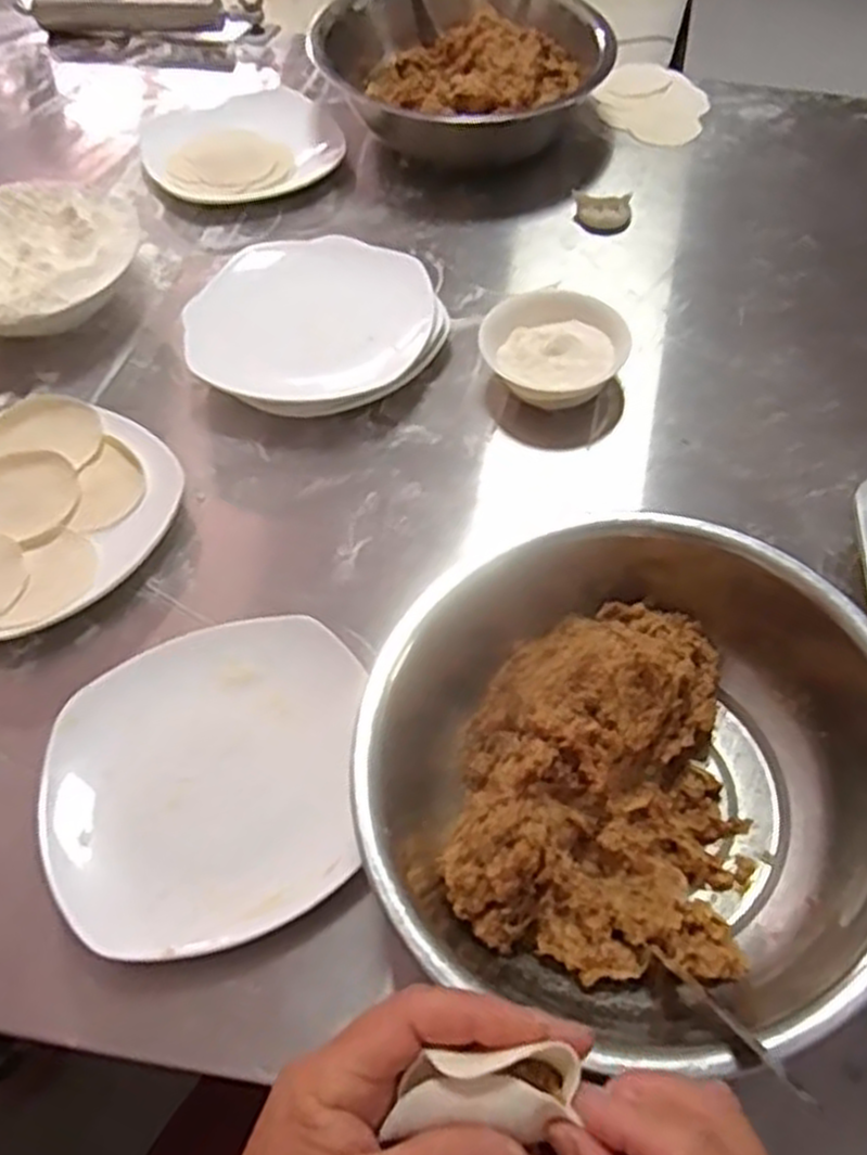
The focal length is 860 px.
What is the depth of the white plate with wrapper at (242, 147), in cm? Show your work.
Edge pixels: (145, 174), (342, 130)
Actual size ≈ 19.5 cm
Apparent size = sqrt((342 - 145)^2 + (174 - 130)^2) = 202 px
Depth = focal length * actual size / apparent size = 860 * 19.5 / 202 = 83.0 cm
